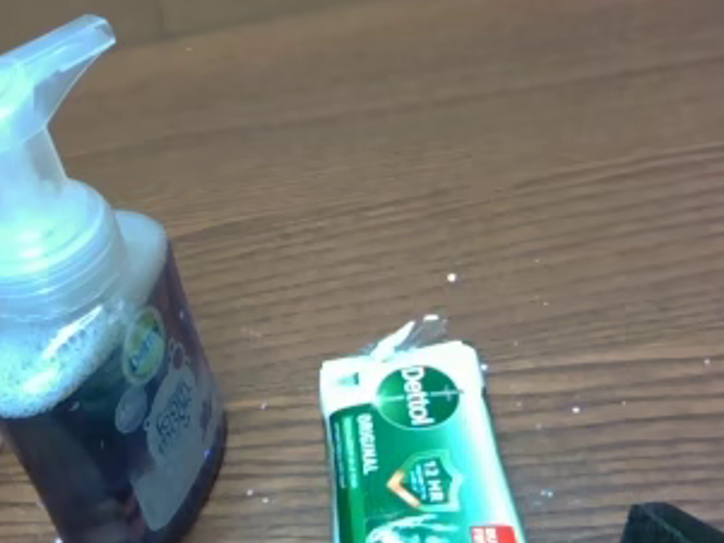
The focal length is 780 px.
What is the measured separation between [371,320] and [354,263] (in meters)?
0.040

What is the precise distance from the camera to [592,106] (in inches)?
17.47

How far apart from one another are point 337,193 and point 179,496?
20.0 centimetres

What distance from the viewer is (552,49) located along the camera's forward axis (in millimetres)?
499

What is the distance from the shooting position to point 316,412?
0.995 ft

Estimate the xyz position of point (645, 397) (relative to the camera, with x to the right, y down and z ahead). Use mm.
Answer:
(99, 45, 296)

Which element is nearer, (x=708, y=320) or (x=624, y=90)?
(x=708, y=320)

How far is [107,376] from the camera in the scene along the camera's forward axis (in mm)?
208

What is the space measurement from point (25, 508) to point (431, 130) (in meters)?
0.287

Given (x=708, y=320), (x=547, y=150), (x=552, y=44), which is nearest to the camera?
(x=708, y=320)

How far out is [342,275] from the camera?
14.23 inches

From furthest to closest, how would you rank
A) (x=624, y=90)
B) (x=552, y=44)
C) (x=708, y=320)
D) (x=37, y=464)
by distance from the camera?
(x=552, y=44)
(x=624, y=90)
(x=708, y=320)
(x=37, y=464)

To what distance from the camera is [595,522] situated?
261mm

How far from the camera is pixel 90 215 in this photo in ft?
0.658

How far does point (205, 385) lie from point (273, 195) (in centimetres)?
16.6

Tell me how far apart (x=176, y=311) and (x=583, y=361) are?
15.8 cm

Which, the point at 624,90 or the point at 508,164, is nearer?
the point at 508,164

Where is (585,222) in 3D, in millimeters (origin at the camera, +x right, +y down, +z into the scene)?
(98, -22, 372)

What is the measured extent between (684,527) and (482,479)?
0.521 feet

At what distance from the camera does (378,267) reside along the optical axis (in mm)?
363

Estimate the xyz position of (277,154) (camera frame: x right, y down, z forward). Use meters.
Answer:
(-0.049, -0.067, 0.445)

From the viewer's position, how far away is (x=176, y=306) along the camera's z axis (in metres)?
0.240

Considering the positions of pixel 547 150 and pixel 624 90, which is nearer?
pixel 547 150
